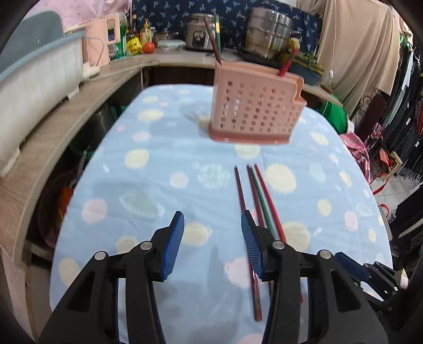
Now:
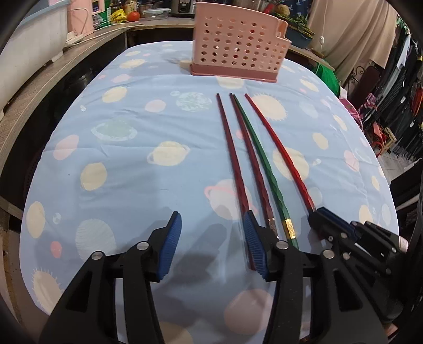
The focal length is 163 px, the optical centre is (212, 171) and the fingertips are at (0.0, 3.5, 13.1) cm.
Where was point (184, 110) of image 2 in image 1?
[206, 187]
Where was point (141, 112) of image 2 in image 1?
[166, 187]
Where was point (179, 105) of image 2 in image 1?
[201, 181]
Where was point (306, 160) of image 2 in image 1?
[308, 231]
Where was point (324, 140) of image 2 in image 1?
[328, 206]
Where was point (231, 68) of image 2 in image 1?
[248, 134]
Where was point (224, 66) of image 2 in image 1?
[242, 132]
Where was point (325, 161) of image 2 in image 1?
[326, 229]
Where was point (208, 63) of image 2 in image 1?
[227, 129]
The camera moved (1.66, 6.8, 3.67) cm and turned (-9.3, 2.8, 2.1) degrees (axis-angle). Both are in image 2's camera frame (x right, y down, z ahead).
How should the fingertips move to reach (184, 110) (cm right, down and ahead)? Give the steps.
Match in image 1: (206, 187)
Lens distortion: too large to triangulate
Depth by eye ~ 20.8 cm
Right of the camera ~ -3.7 cm
Down from the camera ~ -8.3 cm
Offset = (right, down, depth) - fingertips = (-3.7, -8.3, 20.8) - (0.0, 3.5, 13.1) = (-3.7, -11.8, 7.7) cm
If I closed now, would that point be between the fingertips? no
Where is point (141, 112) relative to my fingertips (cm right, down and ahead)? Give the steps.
Match in image 1: (166, 187)
Lens distortion: too large to triangulate
Depth by eye ~ 19.7 cm
Right of the camera ~ -9.6 cm
Down from the camera ~ -8.0 cm
Offset = (right, down, depth) - fingertips = (-9.6, -8.0, 19.7) - (0.0, 3.5, 13.1) = (-9.6, -11.5, 6.6) cm
If I closed now, would that point be between the fingertips? no
